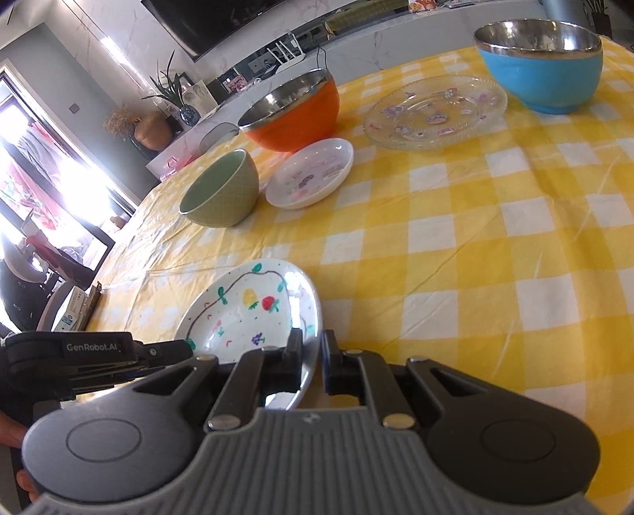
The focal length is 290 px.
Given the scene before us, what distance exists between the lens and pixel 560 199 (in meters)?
0.132

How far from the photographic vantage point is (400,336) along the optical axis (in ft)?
0.487

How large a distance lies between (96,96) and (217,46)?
4.639ft

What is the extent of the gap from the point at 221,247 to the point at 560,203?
303mm

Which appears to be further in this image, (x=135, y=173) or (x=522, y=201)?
(x=135, y=173)

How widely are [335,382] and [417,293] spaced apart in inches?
3.46

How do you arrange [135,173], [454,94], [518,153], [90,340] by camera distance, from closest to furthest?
1. [90,340]
2. [518,153]
3. [454,94]
4. [135,173]

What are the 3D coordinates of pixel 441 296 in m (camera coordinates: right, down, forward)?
(0.069, 0.016, 0.148)

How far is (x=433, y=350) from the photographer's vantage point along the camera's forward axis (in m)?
0.134

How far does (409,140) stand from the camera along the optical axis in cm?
23.9

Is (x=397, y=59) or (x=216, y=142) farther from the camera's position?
(x=216, y=142)

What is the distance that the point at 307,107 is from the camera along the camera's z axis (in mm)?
272

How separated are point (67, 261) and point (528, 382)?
1.631 metres

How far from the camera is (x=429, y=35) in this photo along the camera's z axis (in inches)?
41.60

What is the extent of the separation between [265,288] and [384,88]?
32.3 centimetres

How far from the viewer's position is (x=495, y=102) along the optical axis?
7.93 inches

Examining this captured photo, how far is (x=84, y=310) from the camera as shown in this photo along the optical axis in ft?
1.463

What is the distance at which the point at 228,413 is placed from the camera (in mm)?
59

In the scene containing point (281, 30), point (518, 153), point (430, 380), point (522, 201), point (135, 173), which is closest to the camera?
point (430, 380)

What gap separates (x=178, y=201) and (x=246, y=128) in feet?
0.933

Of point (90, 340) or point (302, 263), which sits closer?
point (90, 340)

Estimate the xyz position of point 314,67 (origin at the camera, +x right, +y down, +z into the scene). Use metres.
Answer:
(0.010, -1.098, 1.373)

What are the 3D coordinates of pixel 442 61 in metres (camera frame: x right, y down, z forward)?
(0.185, -0.293, 0.319)
